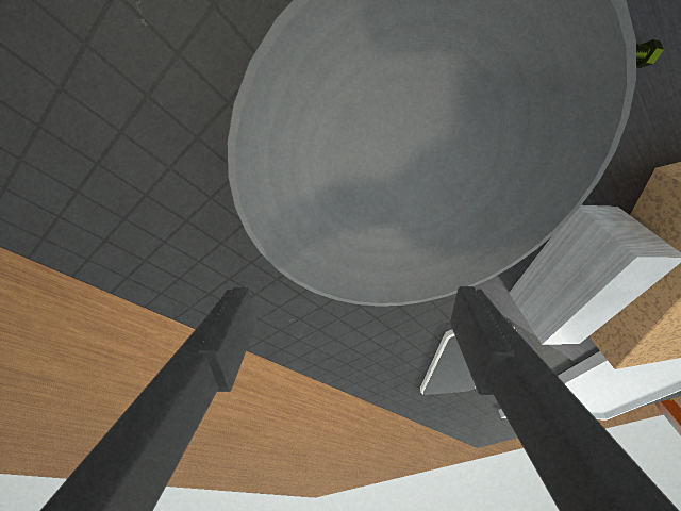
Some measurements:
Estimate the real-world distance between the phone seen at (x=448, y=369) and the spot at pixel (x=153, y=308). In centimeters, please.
About 32.0cm
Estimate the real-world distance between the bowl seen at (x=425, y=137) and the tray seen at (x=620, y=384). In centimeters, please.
About 54.9cm
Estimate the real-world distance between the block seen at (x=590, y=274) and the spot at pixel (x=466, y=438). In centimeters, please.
About 57.2cm
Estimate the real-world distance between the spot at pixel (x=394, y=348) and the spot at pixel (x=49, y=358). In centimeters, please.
About 187.3cm
